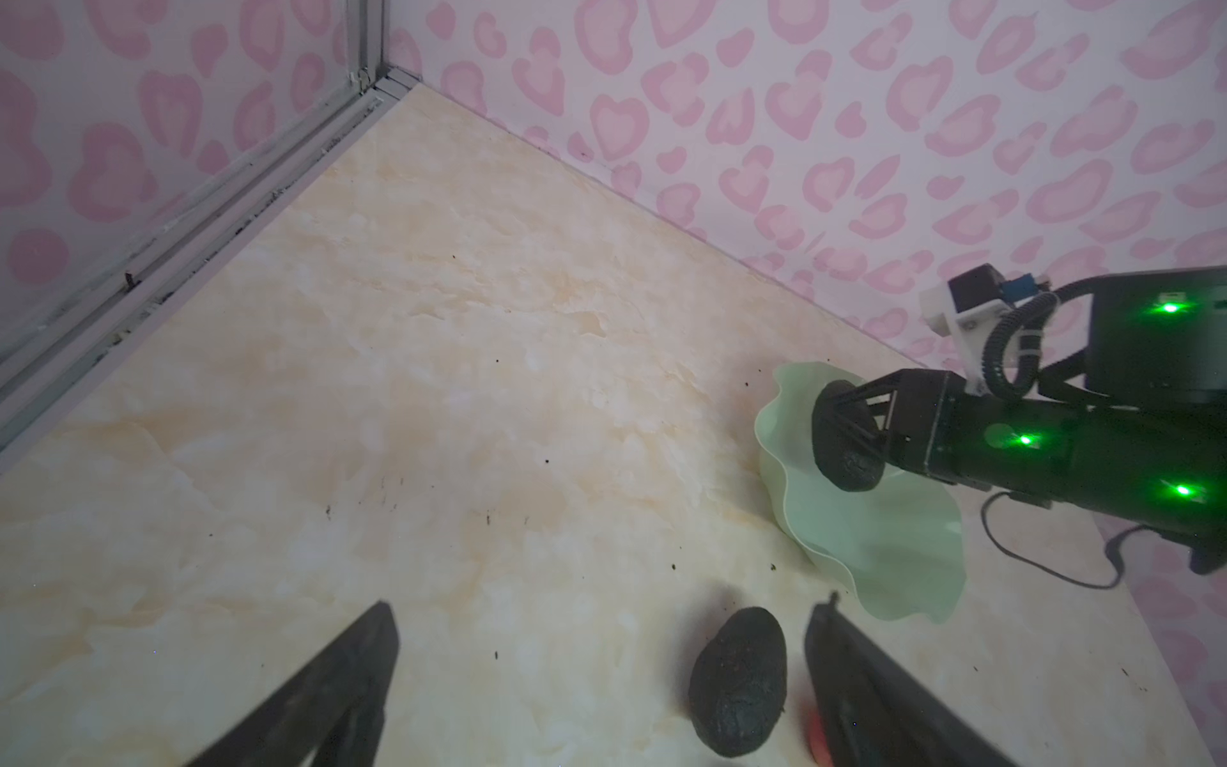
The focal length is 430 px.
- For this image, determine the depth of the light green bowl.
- 16.1 in, roughly.
